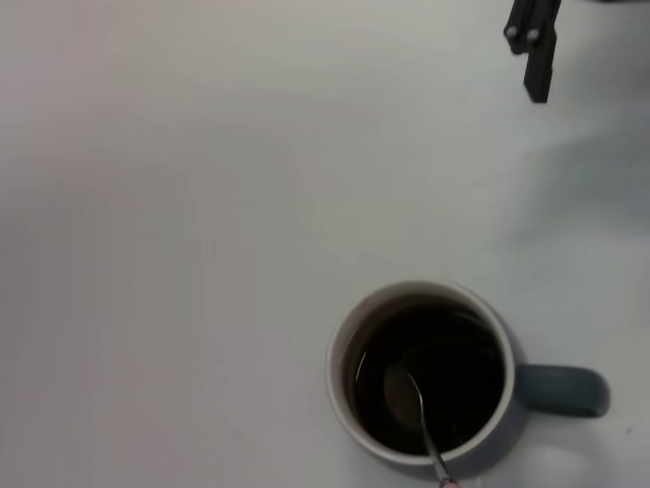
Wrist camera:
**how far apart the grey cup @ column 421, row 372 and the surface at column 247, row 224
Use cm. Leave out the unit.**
16.4

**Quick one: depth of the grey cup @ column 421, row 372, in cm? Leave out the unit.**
33.5

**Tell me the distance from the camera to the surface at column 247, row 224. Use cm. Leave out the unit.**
42.8

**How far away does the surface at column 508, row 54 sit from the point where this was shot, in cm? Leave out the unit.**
41.6

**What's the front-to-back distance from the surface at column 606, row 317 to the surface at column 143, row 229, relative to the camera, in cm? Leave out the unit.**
12.0

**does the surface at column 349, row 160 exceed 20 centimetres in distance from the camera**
yes

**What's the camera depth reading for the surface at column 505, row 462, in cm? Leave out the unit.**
32.4

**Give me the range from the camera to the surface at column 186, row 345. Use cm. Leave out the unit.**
40.8

